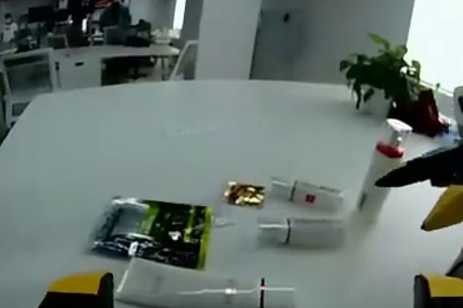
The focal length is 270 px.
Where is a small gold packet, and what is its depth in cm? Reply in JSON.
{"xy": [240, 195], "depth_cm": 43.3}
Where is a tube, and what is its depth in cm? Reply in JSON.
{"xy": [151, 284], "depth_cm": 24.7}
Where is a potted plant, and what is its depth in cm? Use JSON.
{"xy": [383, 82], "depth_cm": 96.8}
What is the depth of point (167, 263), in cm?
28.3
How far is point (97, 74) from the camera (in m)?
1.88
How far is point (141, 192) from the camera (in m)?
0.40
